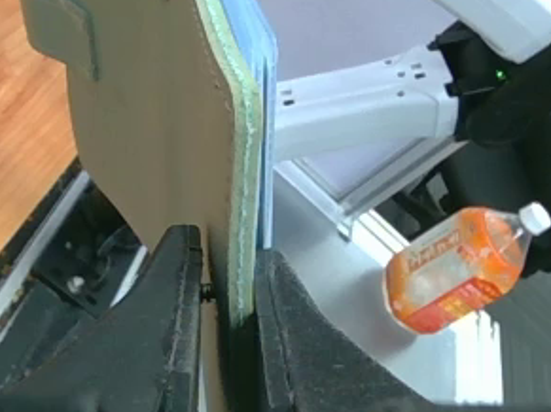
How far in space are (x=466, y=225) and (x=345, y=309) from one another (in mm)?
163

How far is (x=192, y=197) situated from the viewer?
0.15 meters

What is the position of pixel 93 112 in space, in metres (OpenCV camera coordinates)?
(-0.043, -0.022, 0.189)

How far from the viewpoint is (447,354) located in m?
1.01

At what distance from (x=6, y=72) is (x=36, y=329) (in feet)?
0.84

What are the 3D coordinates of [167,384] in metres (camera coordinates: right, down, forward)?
(-0.011, 0.018, 0.083)

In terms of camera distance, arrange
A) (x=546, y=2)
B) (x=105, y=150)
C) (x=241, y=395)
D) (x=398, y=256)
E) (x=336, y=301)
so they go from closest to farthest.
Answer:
(x=241, y=395), (x=105, y=150), (x=546, y=2), (x=336, y=301), (x=398, y=256)

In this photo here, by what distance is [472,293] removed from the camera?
913mm

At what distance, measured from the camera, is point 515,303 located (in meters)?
3.30

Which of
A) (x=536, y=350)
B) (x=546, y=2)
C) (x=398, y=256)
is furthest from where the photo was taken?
(x=536, y=350)

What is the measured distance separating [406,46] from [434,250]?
0.23 metres

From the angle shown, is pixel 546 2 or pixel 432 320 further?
pixel 432 320

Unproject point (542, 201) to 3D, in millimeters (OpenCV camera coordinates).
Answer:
(865, -19, 2707)

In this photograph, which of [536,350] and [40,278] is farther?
[536,350]

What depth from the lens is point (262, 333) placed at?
10.0cm

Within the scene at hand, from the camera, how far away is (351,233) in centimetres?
100.1

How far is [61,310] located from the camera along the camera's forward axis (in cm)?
63.7

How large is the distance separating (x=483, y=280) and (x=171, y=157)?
0.78m

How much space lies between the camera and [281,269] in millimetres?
124

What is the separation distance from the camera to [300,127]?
0.62 m

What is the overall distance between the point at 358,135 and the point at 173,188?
0.49m

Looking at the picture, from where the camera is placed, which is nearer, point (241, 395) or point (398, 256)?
point (241, 395)

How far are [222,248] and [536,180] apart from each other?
2.78m
